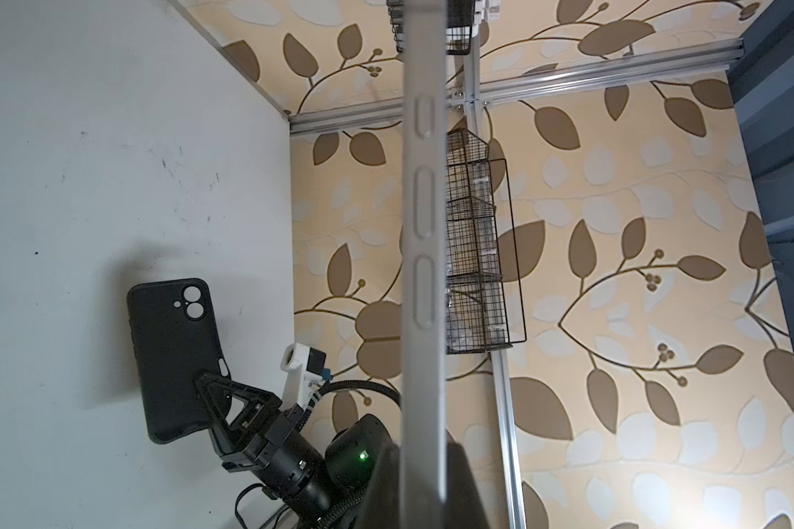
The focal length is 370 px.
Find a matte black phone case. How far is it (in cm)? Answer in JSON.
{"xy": [175, 341], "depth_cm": 40.8}
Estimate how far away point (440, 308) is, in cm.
6.6
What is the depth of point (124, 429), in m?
0.38
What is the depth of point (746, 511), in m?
0.64
